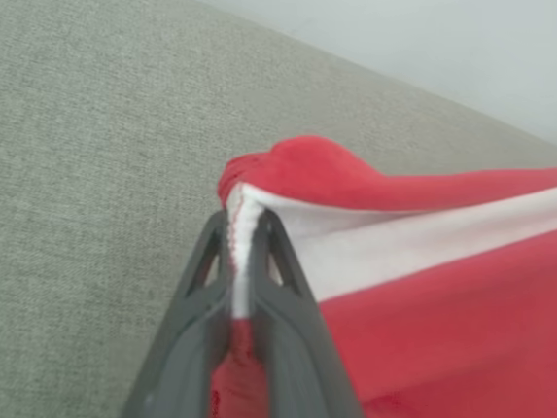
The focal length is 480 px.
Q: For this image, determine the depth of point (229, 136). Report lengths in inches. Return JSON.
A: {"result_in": 9.2}
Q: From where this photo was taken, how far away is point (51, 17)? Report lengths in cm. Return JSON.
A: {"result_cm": 22.4}
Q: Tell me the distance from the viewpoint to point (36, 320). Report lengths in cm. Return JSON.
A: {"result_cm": 13.8}
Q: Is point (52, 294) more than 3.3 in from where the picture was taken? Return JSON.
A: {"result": true}
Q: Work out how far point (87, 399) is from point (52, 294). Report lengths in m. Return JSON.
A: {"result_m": 0.035}
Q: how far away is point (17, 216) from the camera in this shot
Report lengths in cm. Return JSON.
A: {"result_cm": 15.4}
